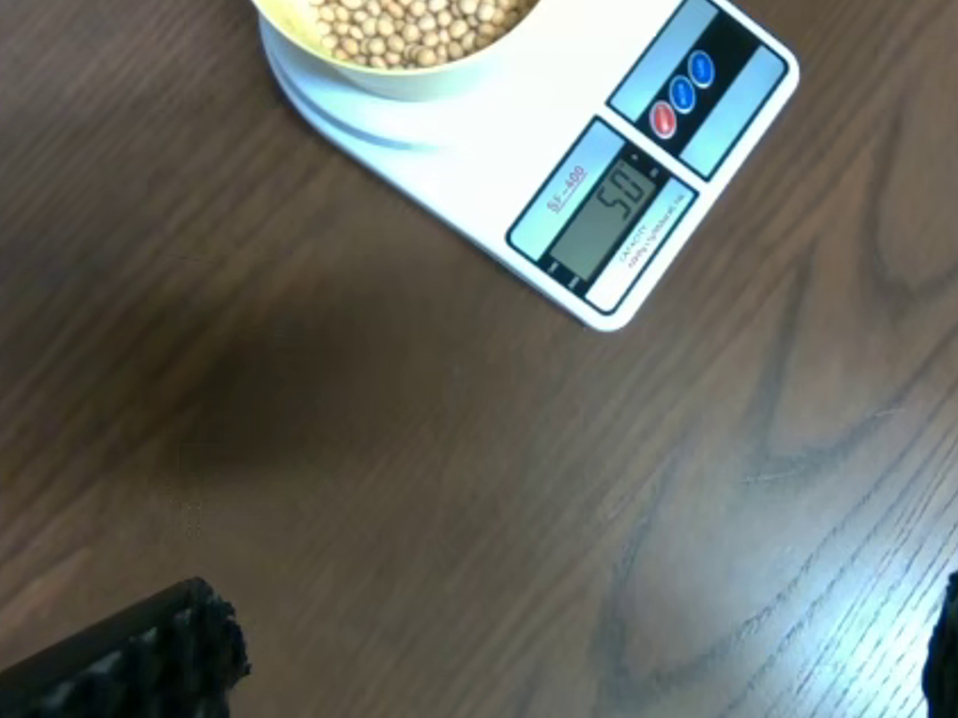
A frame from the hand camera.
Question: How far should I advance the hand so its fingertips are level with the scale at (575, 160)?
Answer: 24.7 cm

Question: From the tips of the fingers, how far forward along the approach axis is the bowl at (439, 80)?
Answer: 21.2 cm

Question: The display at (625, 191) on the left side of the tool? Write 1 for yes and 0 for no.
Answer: 0

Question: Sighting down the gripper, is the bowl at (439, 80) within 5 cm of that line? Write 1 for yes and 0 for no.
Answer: 0

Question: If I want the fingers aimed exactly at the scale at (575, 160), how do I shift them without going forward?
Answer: Left by 0.6 cm; up by 1.6 cm

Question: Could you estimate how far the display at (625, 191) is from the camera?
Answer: 31.2 cm

